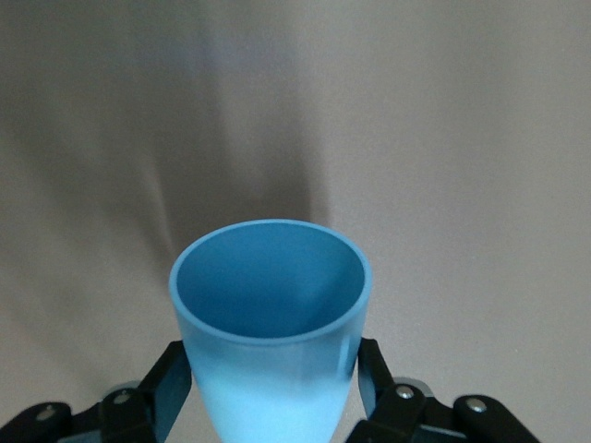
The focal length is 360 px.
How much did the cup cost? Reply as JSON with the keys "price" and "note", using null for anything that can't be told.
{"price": null, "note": "The photo can't show what the cup cost."}

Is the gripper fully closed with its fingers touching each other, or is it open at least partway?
The gripper is open partway, with its two fingers on either side of a blue cup.

What distance separates point <144, 77> from the cup at pixel <273, 305> (centimetres)? Reply in plain English.
About 13.1 centimetres.

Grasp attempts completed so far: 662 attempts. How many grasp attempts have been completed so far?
662 attempts

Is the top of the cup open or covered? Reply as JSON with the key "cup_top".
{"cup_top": "open"}

